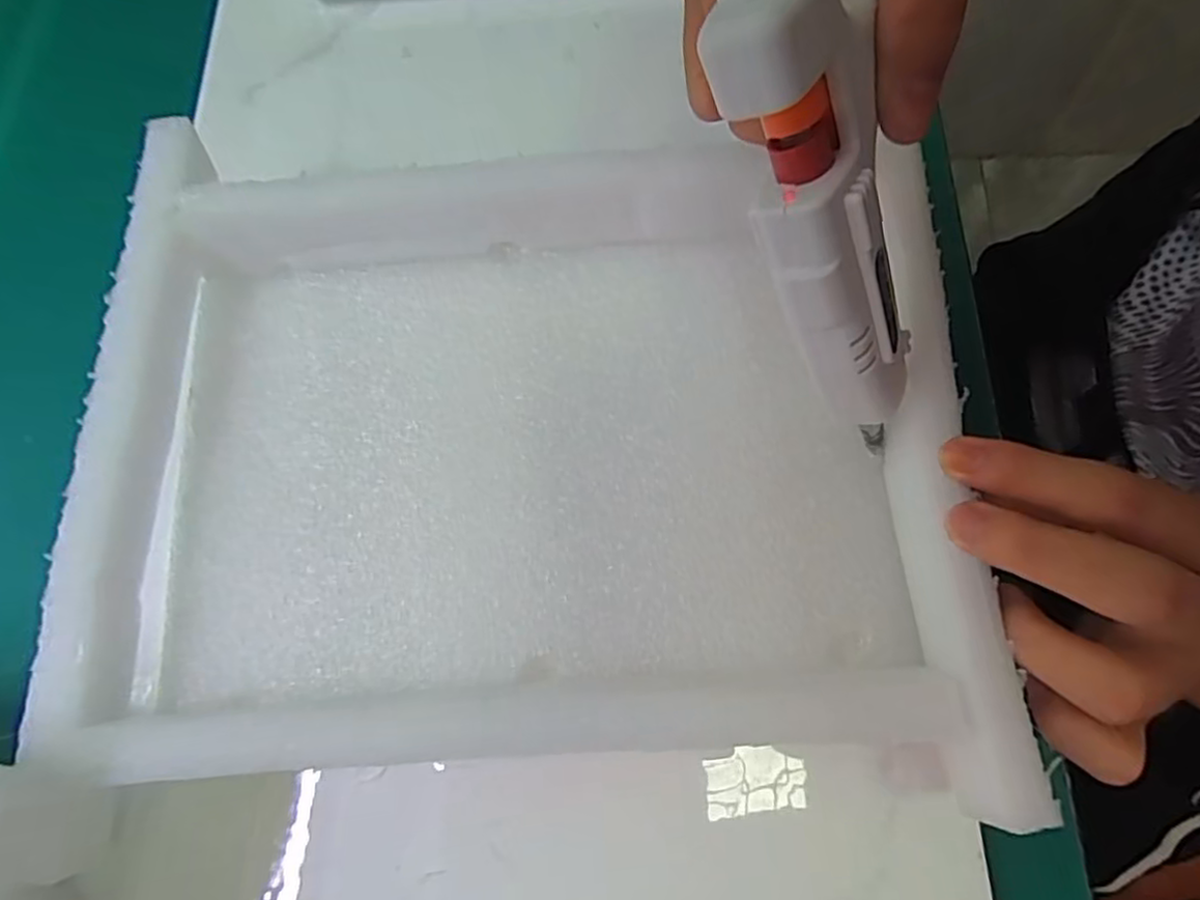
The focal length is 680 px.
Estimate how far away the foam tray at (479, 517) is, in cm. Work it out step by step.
Opposite edges: (25, 703), (1039, 756)
Actual span ≈ 32.5 cm
Span in the image = √((1039 - 25)² + (756 - 703)²) = 1015 px
Depth = focal length × actual span / span in the image = 680 × 32.5 / 1015 = 21.8 cm
